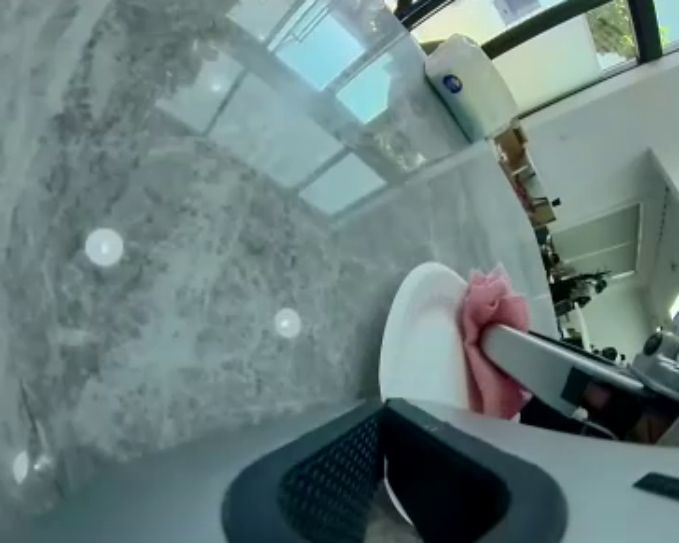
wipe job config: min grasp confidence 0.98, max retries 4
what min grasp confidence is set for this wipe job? 0.98
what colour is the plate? The plate is white.
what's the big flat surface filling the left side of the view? a shiny countertop
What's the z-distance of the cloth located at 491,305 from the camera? ~16.9 centimeters
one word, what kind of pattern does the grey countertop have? marbled
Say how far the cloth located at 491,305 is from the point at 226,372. ~16.2 centimeters
